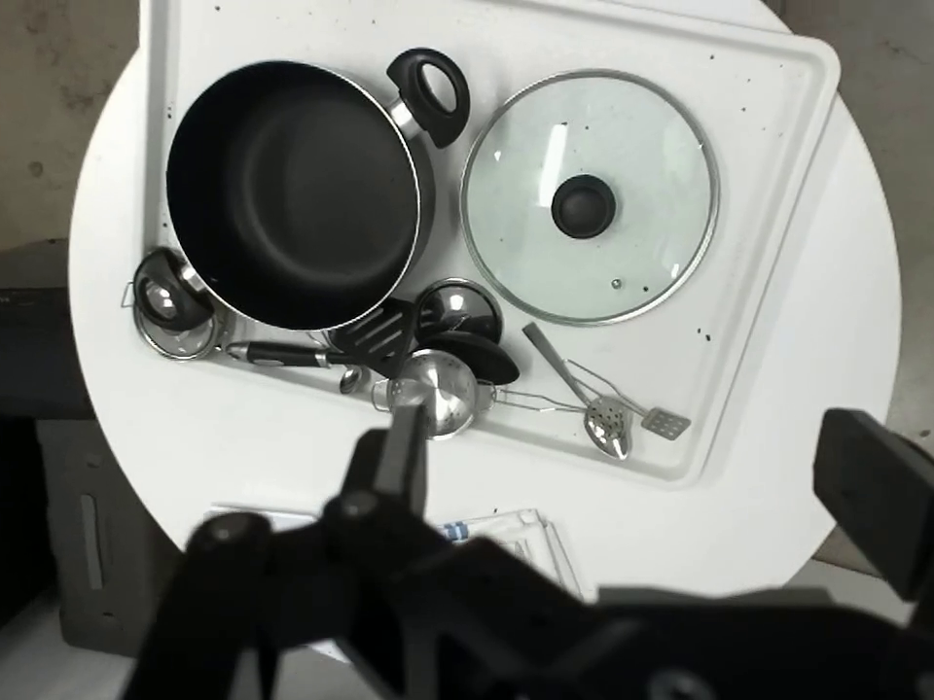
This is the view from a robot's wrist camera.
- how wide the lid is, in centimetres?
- 24.9 cm or so.
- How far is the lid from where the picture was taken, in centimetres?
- Depth: 64.0 cm.
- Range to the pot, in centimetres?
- It's about 75.7 cm away.
